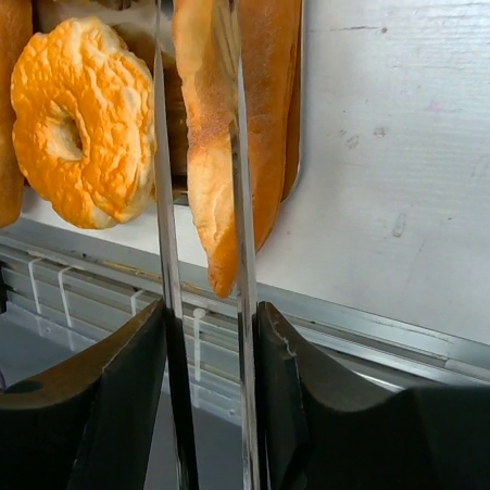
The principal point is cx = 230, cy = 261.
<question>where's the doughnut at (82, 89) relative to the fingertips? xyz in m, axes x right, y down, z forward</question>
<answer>(-0.090, -0.128, 0.125)</answer>
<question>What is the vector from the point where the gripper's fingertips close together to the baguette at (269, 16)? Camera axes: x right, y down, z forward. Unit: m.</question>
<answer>(0.025, -0.130, 0.046)</answer>
